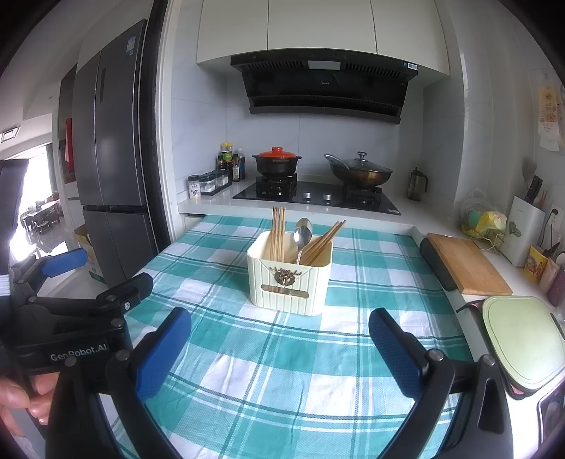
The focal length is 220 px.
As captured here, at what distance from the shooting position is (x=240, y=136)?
50.76 inches

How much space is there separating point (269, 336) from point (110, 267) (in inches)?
61.16

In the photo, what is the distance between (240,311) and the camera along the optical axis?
1.466 ft

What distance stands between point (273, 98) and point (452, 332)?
1.314 meters

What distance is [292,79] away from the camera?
90.9 centimetres

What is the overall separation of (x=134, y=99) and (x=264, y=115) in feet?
2.626

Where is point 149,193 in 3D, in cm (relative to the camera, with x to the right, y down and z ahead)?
(-61.2, -24.1, 87.6)

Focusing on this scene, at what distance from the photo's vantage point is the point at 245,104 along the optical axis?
1185mm

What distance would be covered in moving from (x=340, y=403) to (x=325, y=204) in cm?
77.6

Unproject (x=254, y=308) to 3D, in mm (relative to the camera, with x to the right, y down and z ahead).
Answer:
(-53, 140, 456)

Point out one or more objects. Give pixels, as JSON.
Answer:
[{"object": "pale green board", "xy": [523, 339]}]

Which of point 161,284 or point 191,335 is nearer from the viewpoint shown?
point 191,335

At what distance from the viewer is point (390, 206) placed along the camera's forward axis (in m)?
0.927

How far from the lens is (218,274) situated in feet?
1.837

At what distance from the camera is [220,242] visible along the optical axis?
28.27 inches

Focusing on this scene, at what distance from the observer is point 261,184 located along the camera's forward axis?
1074 millimetres

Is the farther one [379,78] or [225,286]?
[379,78]
